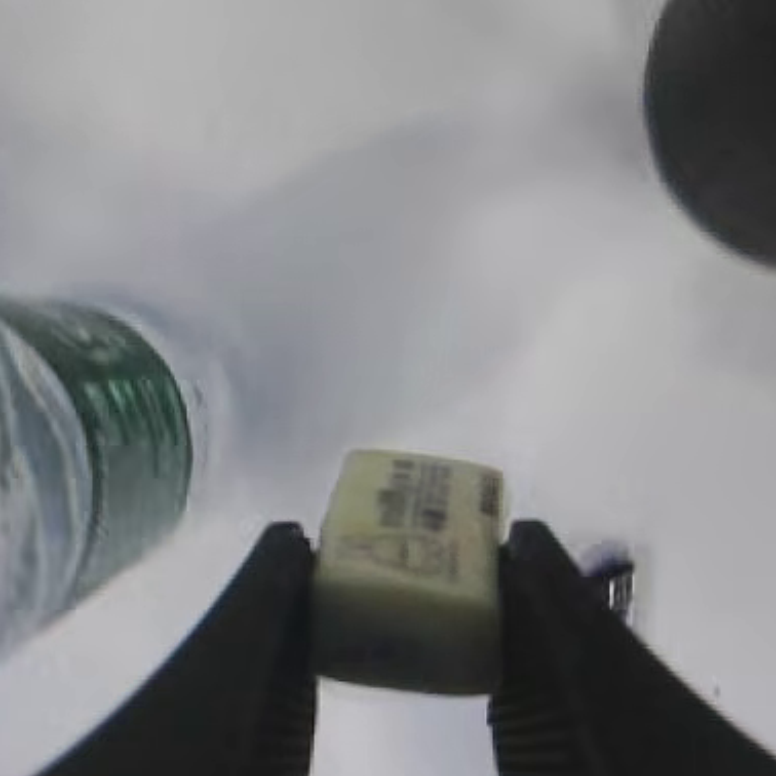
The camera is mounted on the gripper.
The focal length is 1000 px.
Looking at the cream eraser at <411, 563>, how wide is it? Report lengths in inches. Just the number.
0.8
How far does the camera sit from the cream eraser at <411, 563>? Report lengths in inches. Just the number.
4.2
